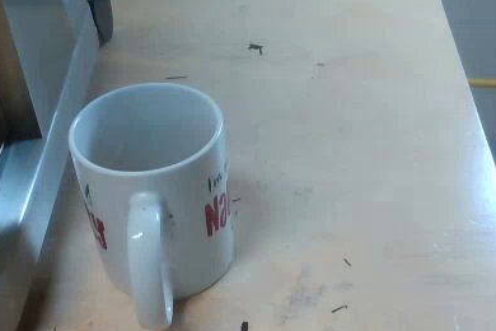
width across the white mug - 7.6 centimeters.
camera depth of the white mug - 45.3 centimeters.
longest extent of the white mug - 12.1 centimeters.
